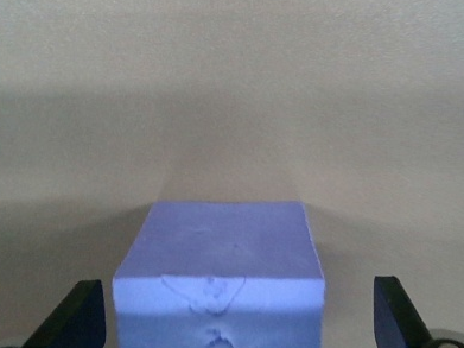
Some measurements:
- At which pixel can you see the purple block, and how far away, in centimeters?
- <217, 297>, 12.3 cm
